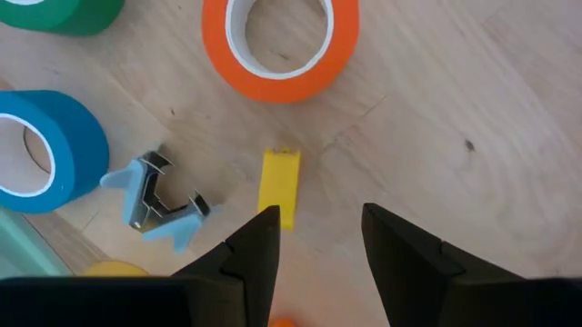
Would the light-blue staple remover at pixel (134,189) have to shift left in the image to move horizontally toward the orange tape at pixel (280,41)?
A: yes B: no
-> B
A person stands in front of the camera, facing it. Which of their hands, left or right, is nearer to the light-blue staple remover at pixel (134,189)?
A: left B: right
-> B
